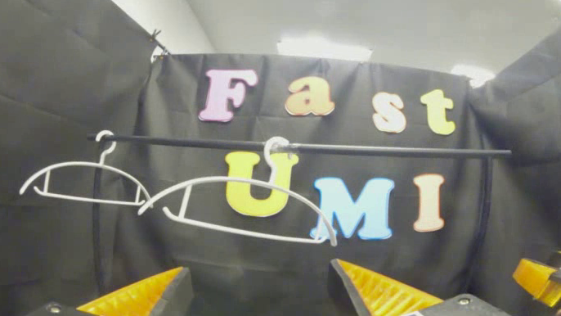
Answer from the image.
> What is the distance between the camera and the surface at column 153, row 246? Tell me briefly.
That's 1.002 m.
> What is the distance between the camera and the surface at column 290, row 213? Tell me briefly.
That's 1.061 m.
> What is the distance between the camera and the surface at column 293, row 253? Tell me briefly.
That's 0.994 m.
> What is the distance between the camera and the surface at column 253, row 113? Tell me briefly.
That's 1.294 m.
